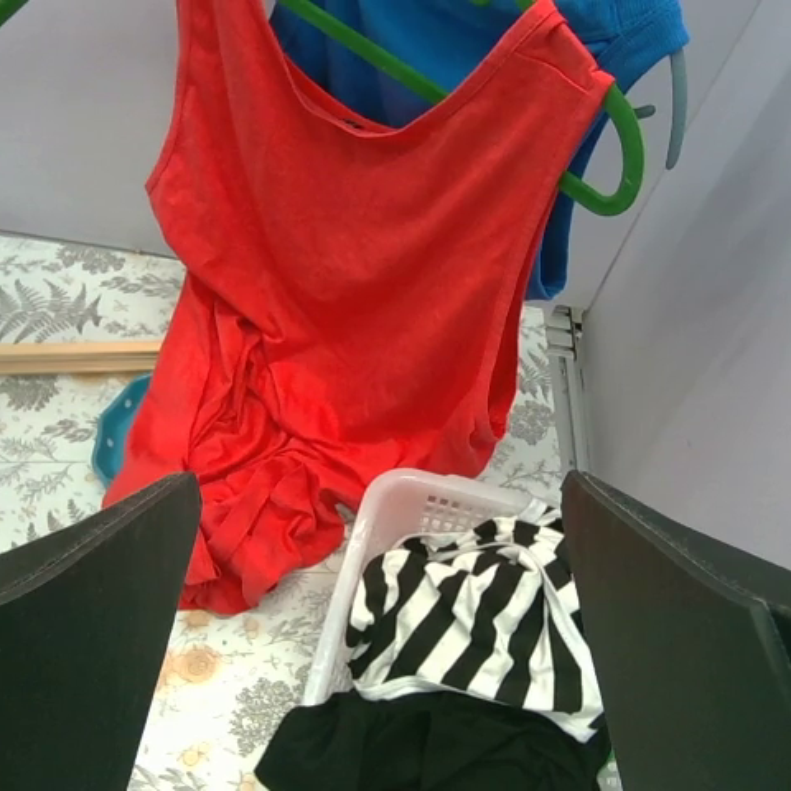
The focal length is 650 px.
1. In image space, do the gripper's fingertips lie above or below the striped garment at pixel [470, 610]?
above
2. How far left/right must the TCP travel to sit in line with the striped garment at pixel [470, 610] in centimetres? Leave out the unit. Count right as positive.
6.4
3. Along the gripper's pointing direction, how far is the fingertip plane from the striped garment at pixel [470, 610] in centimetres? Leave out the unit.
10.6
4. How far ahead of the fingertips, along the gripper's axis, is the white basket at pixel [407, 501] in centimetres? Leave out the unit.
20.1
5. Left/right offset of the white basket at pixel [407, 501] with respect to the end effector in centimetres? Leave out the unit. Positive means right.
2.0
